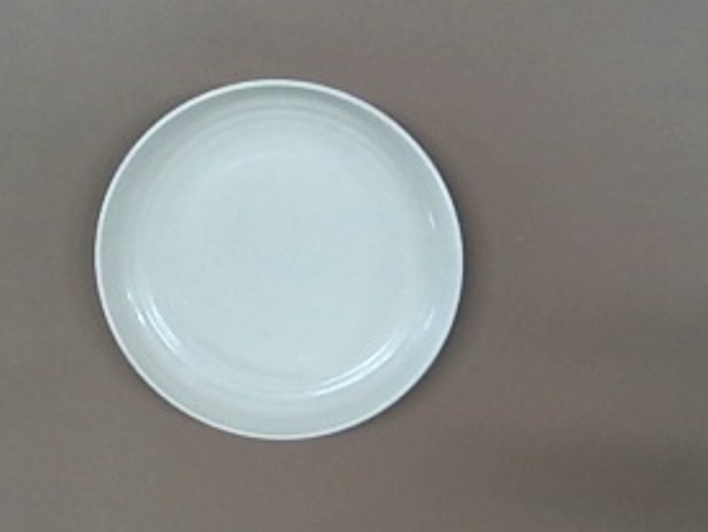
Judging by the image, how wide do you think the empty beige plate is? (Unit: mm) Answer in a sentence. I'd put it at 200 mm.
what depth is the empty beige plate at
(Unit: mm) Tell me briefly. 553 mm.
